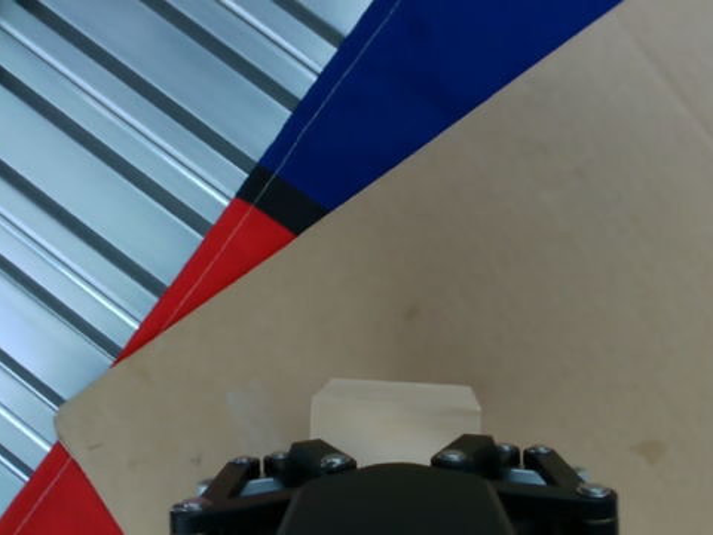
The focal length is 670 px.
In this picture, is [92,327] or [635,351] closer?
[635,351]

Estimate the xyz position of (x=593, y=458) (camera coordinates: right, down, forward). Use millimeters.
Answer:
(116, 93, 321)

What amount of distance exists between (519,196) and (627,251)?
60 mm

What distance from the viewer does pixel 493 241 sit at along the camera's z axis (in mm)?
332

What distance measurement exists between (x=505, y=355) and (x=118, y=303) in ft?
0.661

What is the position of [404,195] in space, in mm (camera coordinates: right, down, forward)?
(24, -37, 339)

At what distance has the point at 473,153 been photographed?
336mm

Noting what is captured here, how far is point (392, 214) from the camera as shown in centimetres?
33.9

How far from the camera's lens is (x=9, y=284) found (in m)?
0.366

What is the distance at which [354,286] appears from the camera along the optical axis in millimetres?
340

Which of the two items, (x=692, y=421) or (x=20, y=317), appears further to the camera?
(x=20, y=317)

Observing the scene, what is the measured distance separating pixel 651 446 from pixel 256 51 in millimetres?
281

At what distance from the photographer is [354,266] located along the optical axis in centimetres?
34.0

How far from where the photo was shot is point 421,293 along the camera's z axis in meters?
0.335

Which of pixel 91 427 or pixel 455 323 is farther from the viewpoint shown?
pixel 91 427

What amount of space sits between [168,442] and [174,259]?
93mm

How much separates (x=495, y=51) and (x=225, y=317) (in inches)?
7.59

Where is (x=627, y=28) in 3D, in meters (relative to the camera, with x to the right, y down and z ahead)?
(0.135, -0.118, 0.329)

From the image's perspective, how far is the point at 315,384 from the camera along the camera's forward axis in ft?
1.114

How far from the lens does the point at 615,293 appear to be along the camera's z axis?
1.062 feet

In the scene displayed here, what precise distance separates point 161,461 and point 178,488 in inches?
0.64
